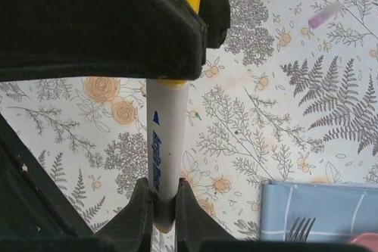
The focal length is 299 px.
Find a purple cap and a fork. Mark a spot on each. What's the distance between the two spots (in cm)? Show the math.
Purple cap: at (325, 15), depth ~ 35.7 cm
Fork: at (301, 229), depth ~ 34.9 cm
Offset across the image ~ 25.9 cm
Depth offset = 35.7 - 34.9 = 0.8 cm
Total distance = sqrt(offset across the image**2 + depth offset**2) = sqrt(25.9**2 + 0.8**2) = 25.9 cm
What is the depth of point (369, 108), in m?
0.36
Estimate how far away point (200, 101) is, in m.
0.35
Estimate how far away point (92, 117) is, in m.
0.35
